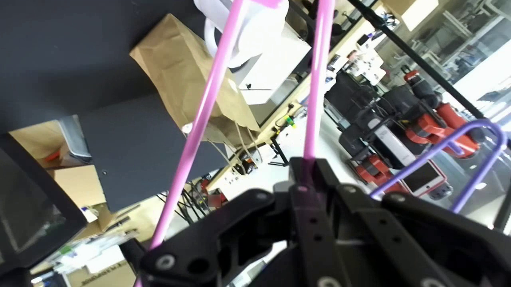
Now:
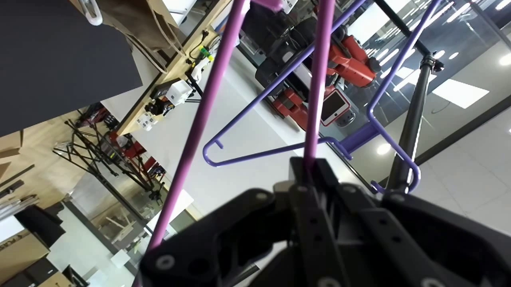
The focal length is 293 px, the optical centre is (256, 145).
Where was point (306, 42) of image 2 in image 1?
[394, 110]
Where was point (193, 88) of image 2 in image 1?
[276, 151]
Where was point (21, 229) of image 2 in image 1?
[122, 258]
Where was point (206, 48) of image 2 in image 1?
[291, 117]
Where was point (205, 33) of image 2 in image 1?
[290, 106]
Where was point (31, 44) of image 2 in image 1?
[150, 139]
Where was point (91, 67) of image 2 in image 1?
hidden
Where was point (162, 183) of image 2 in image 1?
hidden
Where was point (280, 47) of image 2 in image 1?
[366, 114]
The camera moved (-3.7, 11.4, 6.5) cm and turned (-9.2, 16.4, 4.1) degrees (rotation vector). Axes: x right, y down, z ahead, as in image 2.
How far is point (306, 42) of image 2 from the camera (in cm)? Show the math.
Same point in image 1: (394, 110)
Lens distortion: small
Without the rotation = (394, 110) rotated by (9.2, -16.4, -4.1) degrees = (300, 59)
Parallax in y = 59 - 42 = 17 px
Pixels from centre = 59 - 145 = -86 px
Depth = (focal length * move down - pixels from centre * move ahead) / parallax = (293 * 11.4 - (-86) * 6.5) / 17 = (3340.2 - (-559)) / 17 = 3899.2 / 17 = 229.4 cm
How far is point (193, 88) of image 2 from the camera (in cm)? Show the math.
Same point in image 1: (276, 151)
Lens distortion: small
Without the rotation = (276, 151) rotated by (9.2, -16.4, -4.1) degrees = (189, 105)
Parallax in y = 105 - 88 = 17 px
Pixels from centre = 105 - 145 = -40 px
Depth = (focal length * move down - pixels from centre * move ahead) / parallax = (293 * 11.4 - (-40) * 6.5) / 17 = (3340.2 - (-260)) / 17 = 3600.2 / 17 = 211.8 cm
